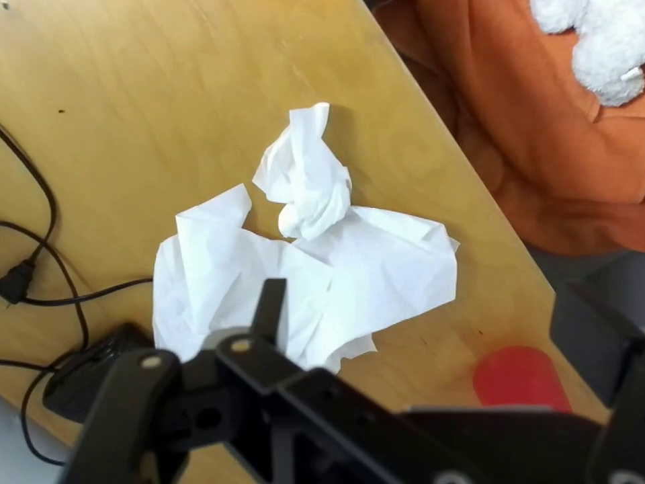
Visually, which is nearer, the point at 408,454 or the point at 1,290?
the point at 408,454

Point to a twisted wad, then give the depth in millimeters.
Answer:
[312,191], 359 millimeters

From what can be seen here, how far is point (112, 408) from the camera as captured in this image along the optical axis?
0.093 metres

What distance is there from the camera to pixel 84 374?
0.421 m

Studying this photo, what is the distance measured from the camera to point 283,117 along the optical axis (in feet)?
1.200

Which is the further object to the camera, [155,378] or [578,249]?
[578,249]

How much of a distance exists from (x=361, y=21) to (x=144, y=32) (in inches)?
5.91

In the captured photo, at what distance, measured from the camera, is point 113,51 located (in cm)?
34.8

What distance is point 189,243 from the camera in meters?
0.382

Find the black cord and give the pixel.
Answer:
(54, 202)

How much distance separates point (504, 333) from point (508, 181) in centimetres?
24.8

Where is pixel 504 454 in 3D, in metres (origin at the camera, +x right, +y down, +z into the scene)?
(0.031, 0.036, 0.084)

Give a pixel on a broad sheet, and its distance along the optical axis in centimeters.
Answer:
[389, 269], 38.3 centimeters

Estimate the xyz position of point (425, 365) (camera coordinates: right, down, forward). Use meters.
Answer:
(0.097, 0.116, 0.461)

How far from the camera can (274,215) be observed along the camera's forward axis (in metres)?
0.399

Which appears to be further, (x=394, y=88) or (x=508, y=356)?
(x=508, y=356)

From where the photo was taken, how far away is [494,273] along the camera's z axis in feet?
1.373

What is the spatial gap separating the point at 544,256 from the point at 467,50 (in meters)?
0.309

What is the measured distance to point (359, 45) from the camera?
1.126 feet

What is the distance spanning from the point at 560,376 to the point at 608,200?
0.822 feet
